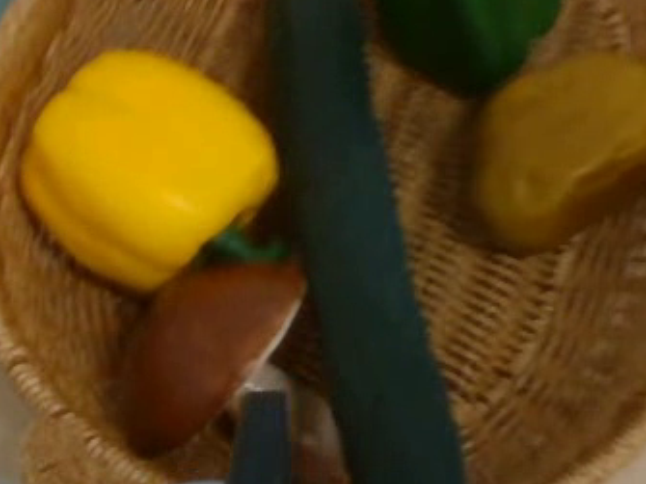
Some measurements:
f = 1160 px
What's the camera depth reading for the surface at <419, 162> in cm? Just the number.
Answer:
47.5
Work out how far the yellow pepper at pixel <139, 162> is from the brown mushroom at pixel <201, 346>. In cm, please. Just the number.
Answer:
6.5
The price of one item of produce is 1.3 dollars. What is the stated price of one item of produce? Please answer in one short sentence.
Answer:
The stated price is 1.3 dollars.
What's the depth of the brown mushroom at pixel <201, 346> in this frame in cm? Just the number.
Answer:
36.7
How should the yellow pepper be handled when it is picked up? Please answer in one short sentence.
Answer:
It should be grasped gently around its sides so that its skin is not bruised.
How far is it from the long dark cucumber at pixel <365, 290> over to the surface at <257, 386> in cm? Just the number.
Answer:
5.0
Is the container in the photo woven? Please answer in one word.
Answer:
Yes
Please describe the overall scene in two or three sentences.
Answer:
A woven tan basket is seen from above, holding several items of produce. A long dark green vegetable lies across the middle, with a yellow pepper and a brown, mushroom-like item on the left. A green item and a yellowish-brown, potato-like item are on the right.
